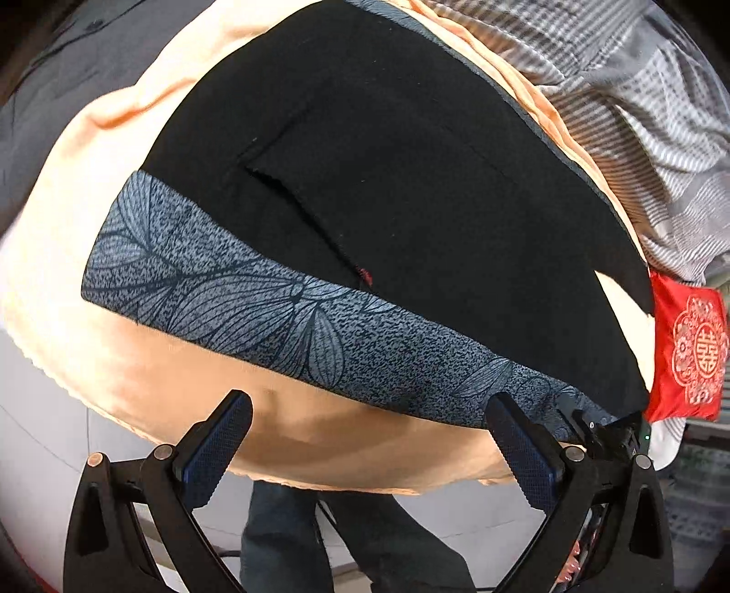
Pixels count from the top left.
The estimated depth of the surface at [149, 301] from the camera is 0.097 m.
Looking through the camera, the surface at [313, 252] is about 0.120 m away.
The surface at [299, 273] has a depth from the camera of 0.117 m.
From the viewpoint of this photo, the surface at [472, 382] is 0.157 m away.
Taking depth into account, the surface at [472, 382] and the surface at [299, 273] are 0.116 m apart.
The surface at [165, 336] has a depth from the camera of 0.105 m.
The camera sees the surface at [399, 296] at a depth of 0.135 m.
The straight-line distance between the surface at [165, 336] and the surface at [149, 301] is 0.018 m.
